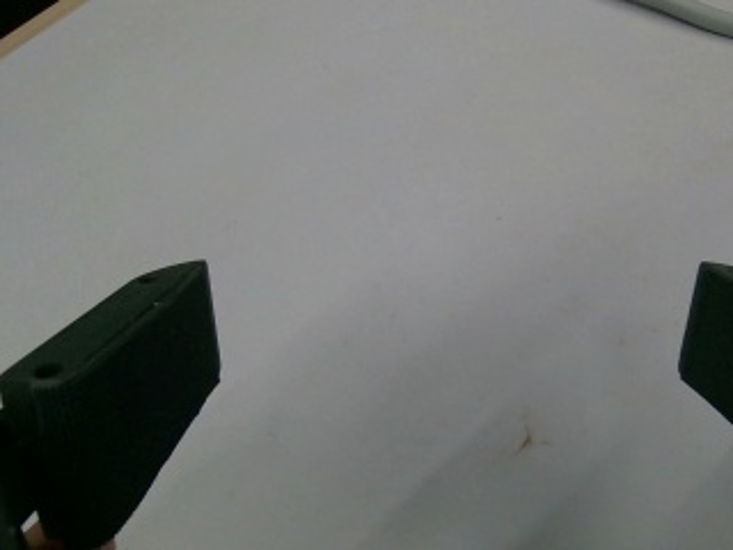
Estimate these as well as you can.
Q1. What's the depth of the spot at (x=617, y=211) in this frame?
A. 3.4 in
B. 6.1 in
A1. B

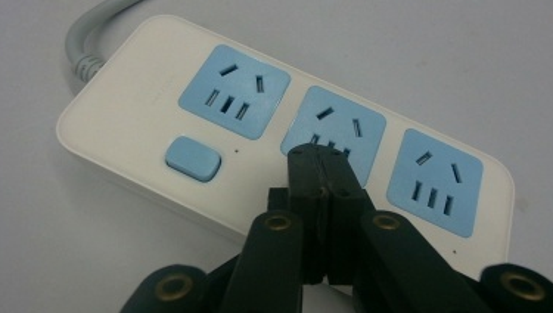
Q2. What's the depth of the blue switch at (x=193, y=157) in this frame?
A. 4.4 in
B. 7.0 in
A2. A

